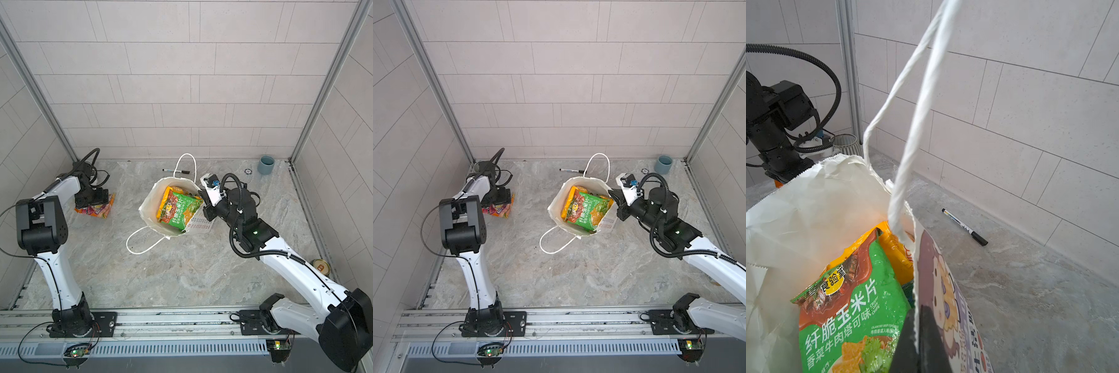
Q1. Give me the depth of the green snack packet located at 857,310.
[A] 17.8 cm
[B] 32.2 cm
A1. [A] 17.8 cm

Q2. what is distance of the spot at 871,315 to the camera
[A] 73.2 cm
[B] 16.6 cm
[C] 7.9 cm
[D] 34.8 cm
A2. [B] 16.6 cm

Q3. Depth reading at the spot at 998,37?
[A] 76.5 cm
[B] 44.8 cm
[C] 26.2 cm
A3. [B] 44.8 cm

Q4. Let me know whether the spot at 910,337 is farther from the camera than 10 cm.
[A] No
[B] Yes
A4. [A] No

Q5. Of the two, the spot at 962,23 and the spot at 881,248, which is closest to the camera?
[A] the spot at 881,248
[B] the spot at 962,23
A5. [A] the spot at 881,248

